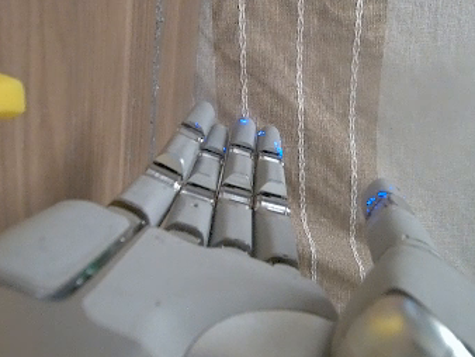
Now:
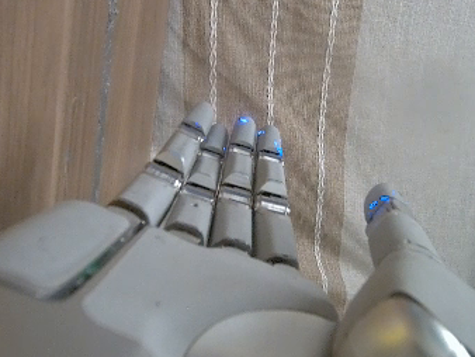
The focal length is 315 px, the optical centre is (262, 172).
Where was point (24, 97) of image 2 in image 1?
[100, 99]
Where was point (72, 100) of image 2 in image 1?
[132, 102]
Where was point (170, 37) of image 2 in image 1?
[202, 42]
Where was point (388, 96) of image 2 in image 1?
[419, 82]
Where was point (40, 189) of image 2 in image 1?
[111, 182]
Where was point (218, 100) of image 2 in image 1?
[249, 98]
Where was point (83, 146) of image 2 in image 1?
[140, 145]
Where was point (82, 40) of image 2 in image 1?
[138, 46]
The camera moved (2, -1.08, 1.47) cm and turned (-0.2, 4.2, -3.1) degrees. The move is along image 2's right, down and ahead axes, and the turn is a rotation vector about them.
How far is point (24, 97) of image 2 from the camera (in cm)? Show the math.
In image 1: (100, 99)
Lens distortion: small, but non-square pixels can throw off triangulation
Depth by eye ≈ 18.2 cm
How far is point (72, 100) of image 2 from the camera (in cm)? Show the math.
In image 1: (132, 102)
Lens distortion: small, but non-square pixels can throw off triangulation
Depth by eye ≈ 23.9 cm
